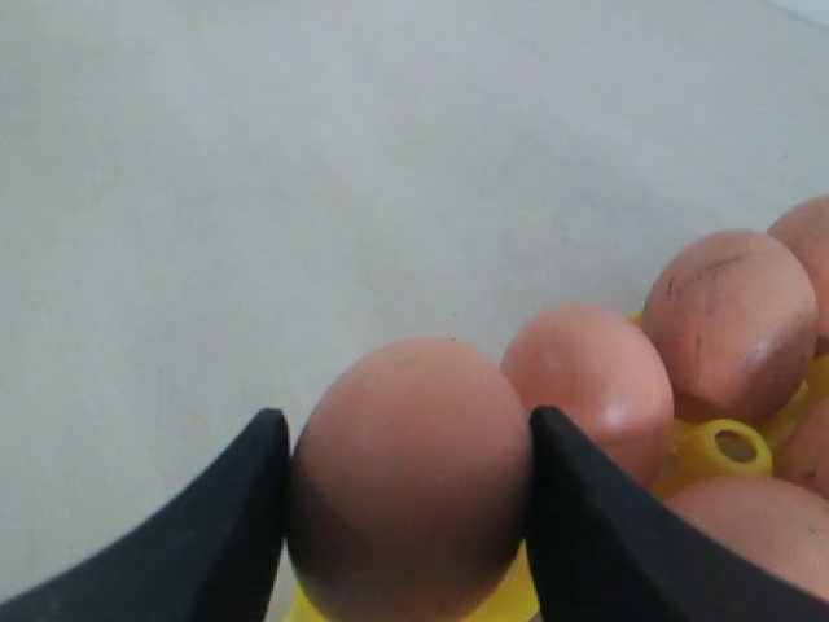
Input: What's the spacing between the jaw tips and the orange-brown egg at (406, 518), in millimetres?
Output: 33 mm
